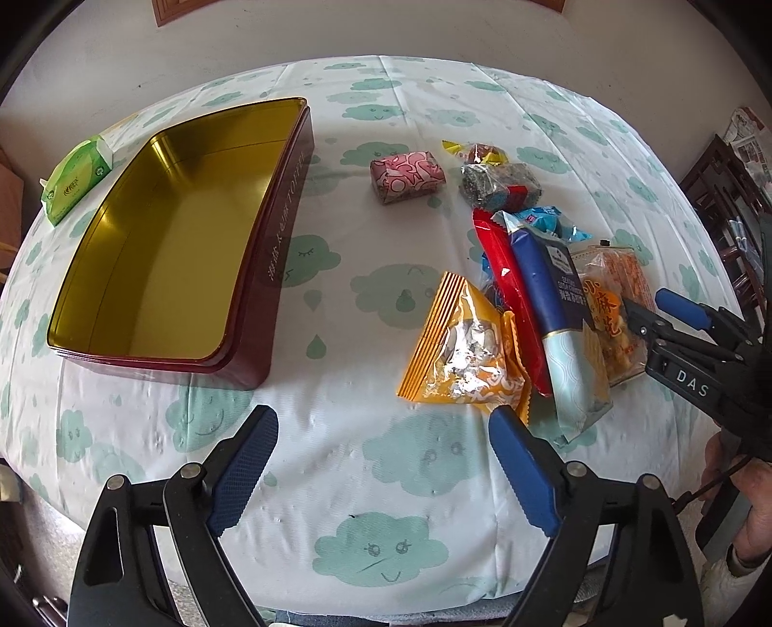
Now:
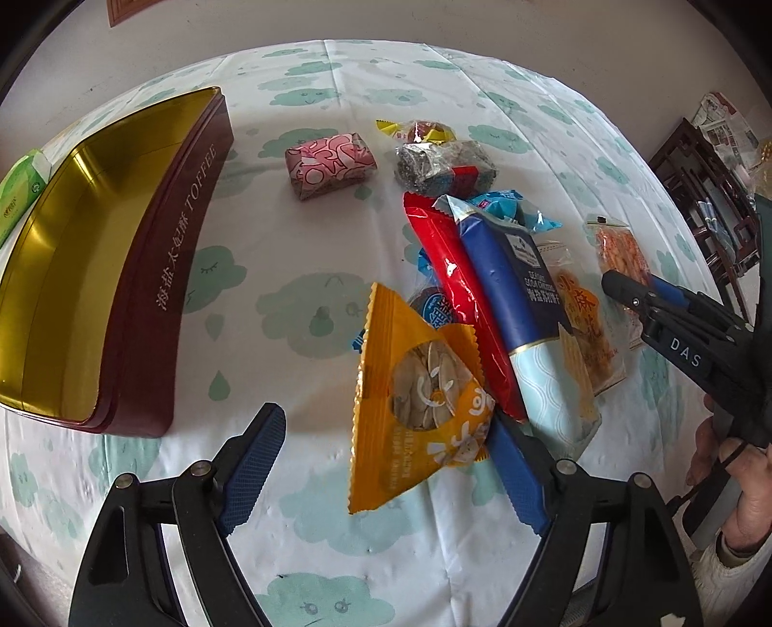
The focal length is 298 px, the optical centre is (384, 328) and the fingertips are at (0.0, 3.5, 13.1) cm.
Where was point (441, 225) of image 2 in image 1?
[501, 233]
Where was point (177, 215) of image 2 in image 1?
[283, 205]
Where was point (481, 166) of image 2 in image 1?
[529, 186]
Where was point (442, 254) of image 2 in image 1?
[499, 260]
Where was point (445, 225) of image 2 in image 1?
[500, 235]
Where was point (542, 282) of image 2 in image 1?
[572, 286]
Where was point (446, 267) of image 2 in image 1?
[501, 269]
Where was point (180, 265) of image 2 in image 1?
[282, 247]
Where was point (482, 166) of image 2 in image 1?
[530, 186]
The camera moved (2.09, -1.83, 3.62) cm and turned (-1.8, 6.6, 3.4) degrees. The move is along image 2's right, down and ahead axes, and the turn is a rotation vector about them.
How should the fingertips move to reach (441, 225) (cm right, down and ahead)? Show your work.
Match in image 1: (501, 233)
Lens distortion: too large to triangulate
Depth: about 12.4 cm
Right of the camera: about 2.5 cm
Down from the camera: about -4.5 cm
Offset = (right, down, depth) - fingertips = (2.5, -4.5, 12.4) - (0.0, 3.5, 13.1) = (2.5, -8.0, -0.7) cm
Between the fingers? no
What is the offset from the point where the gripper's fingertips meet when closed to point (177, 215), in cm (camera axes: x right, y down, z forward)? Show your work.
Match in image 1: (283, 205)
Lens distortion: too large to triangulate
Depth: about 11.8 cm
Right of the camera: about -10.6 cm
Down from the camera: about -5.8 cm
Offset = (right, down, depth) - fingertips = (-10.6, -5.8, 11.8) - (0.0, 3.5, 13.1) = (-10.6, -9.3, -1.3) cm
Between the fingers? no
